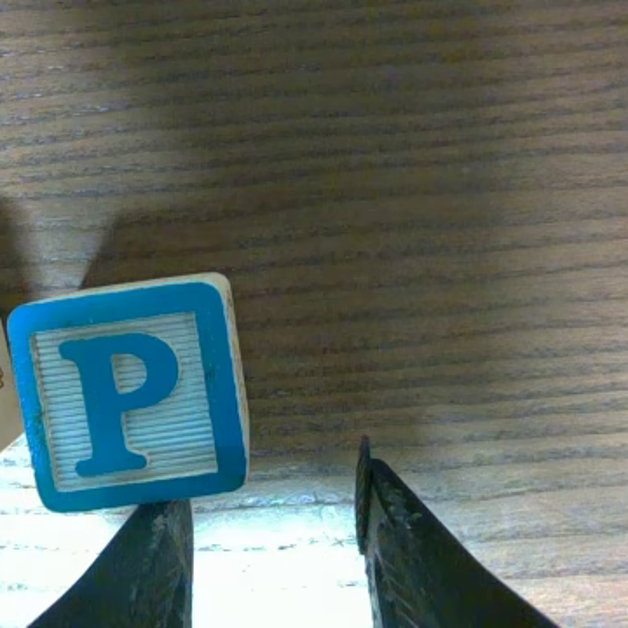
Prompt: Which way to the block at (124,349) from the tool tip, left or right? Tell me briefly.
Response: Aligning the TCP with the block at (124,349) requires a shift to the left.

